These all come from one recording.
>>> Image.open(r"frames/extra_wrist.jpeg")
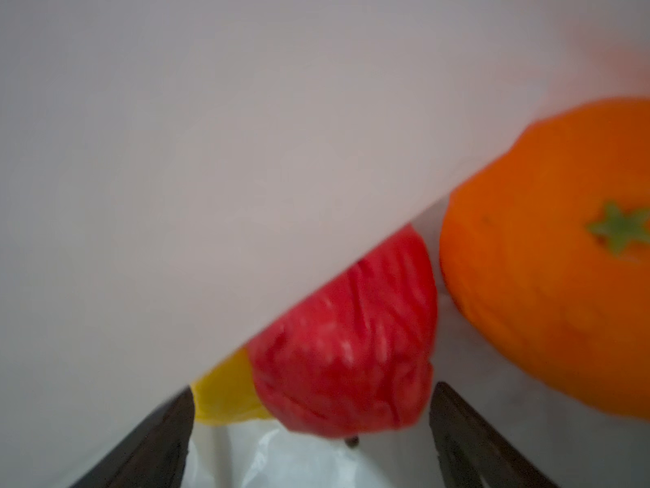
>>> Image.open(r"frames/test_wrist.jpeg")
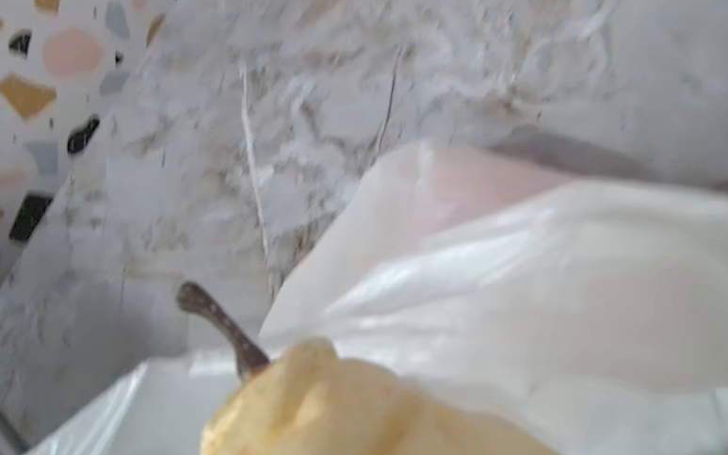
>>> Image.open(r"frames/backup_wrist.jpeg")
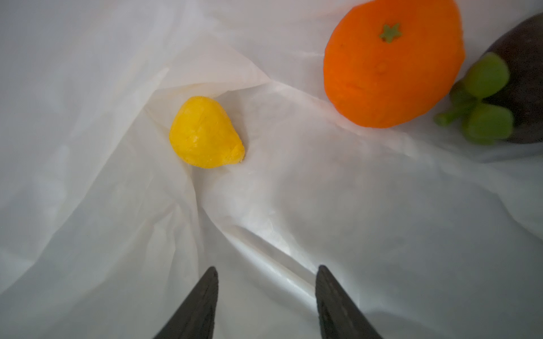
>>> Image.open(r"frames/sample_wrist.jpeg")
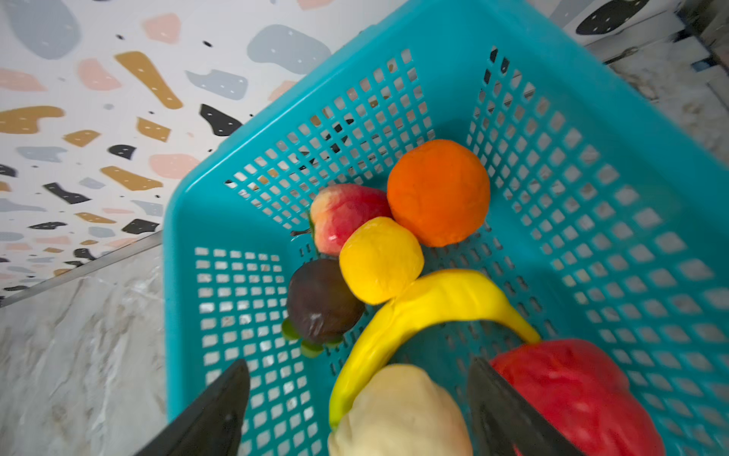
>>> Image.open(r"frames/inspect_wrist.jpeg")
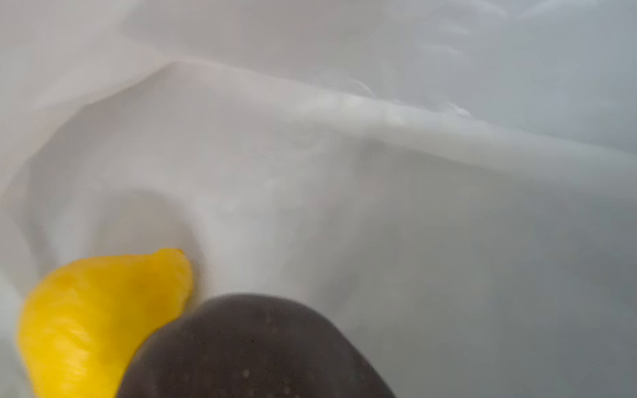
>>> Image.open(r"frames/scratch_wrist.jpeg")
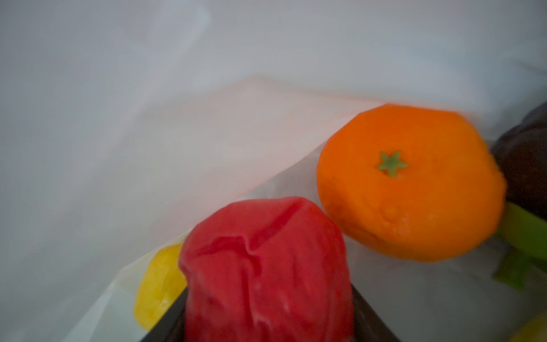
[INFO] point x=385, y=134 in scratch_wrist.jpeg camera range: 86 millimetres
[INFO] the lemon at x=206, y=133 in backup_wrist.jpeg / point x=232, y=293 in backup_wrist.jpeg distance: 126 millimetres
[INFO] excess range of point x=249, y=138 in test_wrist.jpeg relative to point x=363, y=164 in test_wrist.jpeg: 79 millimetres
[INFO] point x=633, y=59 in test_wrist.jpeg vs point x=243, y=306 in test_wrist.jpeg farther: point x=243, y=306 in test_wrist.jpeg
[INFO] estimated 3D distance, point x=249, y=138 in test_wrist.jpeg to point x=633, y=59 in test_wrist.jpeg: 328 millimetres
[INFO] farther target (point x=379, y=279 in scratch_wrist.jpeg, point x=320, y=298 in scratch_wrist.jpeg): point x=379, y=279 in scratch_wrist.jpeg
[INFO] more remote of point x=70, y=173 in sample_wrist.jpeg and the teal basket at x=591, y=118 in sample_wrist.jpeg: point x=70, y=173 in sample_wrist.jpeg
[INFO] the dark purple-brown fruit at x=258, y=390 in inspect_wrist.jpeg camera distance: 69 millimetres
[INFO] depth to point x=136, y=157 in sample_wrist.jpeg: 272 millimetres
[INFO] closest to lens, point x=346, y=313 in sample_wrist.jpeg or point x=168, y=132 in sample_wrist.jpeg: point x=346, y=313 in sample_wrist.jpeg
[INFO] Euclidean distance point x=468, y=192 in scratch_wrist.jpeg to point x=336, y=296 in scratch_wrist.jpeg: 59 millimetres
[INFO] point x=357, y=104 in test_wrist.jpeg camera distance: 515 millimetres
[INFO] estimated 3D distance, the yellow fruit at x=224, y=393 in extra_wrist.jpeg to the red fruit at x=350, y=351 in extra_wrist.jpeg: 69 millimetres
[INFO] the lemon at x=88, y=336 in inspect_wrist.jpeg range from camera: 135 millimetres
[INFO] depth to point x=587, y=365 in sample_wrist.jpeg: 117 millimetres
